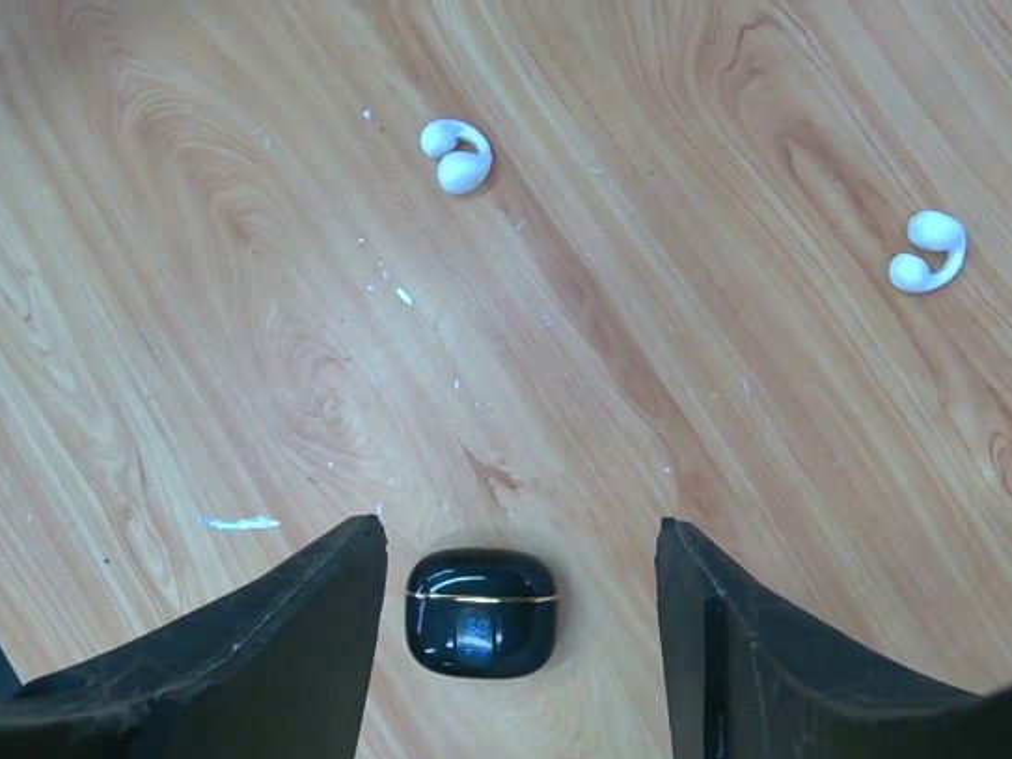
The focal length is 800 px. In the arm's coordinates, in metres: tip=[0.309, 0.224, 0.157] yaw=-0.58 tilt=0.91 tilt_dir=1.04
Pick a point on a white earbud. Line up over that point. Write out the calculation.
White earbud: at (936, 232)
Going straight down, the gripper lands at: (557, 505)
Gap right in the picture ~ 0.130 m
Gap up in the picture ~ 0.092 m
Picture right, in the arm's axes = (cos(yaw), sin(yaw)) = (cos(-0.58), sin(-0.58)) = (0.836, -0.548)
Picture up, in the arm's axes = (-sin(yaw), cos(yaw)) = (0.548, 0.836)
Move = gap right * picture right + gap up * picture up = 0.130 * (0.836, -0.548) + 0.092 * (0.548, 0.836) = (0.159, 0.006) m
Target = tip + move = (0.309, 0.224) + (0.159, 0.006) = (0.468, 0.230) m
Length of the move = sqrt(0.159**2 + 0.006**2) = 0.159 m
Already lined up (within 0.02 m)? 0.159 >= 0.02, so no
